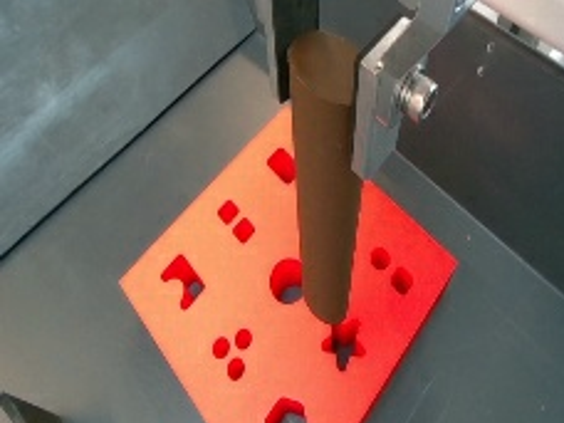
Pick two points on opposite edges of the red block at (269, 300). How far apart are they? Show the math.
Physical size ~ 22.7 cm
Endpoints: (180, 218), (374, 398)
Size in pixels = sqrt((374 - 180)**2 + (398 - 218)**2) = 265 px
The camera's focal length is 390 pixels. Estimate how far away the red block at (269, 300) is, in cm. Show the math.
Depth = focal length * physical size / size in pixels = 390 * 22.7 / 265 = 33.4 cm
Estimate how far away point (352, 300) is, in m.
0.347
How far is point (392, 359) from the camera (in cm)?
32.4
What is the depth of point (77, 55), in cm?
47.4
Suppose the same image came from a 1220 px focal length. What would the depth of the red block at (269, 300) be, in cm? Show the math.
Depth = focal length * physical size / size in pixels = 1220 * 22.7 / 265 = 104.5 cm
